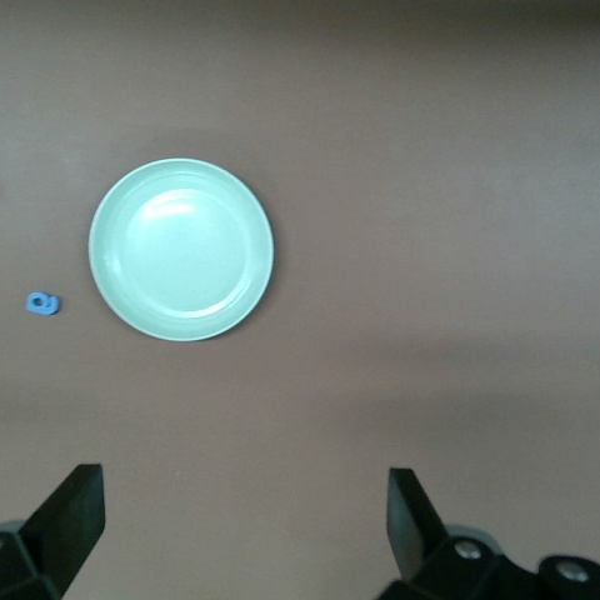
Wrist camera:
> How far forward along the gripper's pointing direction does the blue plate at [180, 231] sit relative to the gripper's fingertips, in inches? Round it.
Around 16 inches.
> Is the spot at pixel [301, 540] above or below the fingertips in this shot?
Below.
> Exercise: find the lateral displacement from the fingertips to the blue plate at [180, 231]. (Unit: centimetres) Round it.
10 centimetres left.
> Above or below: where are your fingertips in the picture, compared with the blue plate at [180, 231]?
Below.
